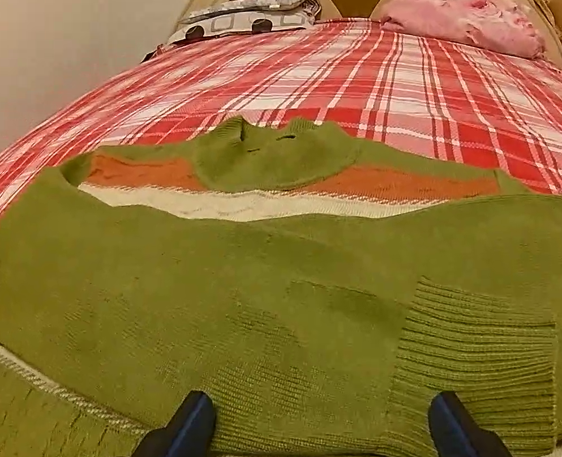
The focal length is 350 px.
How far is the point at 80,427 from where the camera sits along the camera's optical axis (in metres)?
0.106

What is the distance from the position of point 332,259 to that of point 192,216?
10.8 centimetres

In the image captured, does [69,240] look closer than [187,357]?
No

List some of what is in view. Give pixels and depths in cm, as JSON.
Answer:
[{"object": "sweater", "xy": [260, 310], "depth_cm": 13.3}]

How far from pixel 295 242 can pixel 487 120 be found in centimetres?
29.7

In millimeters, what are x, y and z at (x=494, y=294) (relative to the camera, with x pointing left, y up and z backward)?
(-90, -25, -125)

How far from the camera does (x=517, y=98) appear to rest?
0.410 metres

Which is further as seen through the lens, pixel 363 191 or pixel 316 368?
pixel 363 191

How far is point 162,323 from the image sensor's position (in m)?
0.135

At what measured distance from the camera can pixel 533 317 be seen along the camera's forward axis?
0.339ft

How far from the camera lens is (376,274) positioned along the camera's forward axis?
0.142 m

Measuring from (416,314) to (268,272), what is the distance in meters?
0.065

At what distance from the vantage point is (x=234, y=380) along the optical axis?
0.112m

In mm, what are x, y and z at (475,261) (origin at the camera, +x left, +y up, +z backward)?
(-89, -12, -142)

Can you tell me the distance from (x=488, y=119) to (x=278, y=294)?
331 mm

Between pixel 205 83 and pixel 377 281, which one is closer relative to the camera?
pixel 377 281

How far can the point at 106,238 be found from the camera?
199 millimetres

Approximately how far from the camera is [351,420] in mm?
96
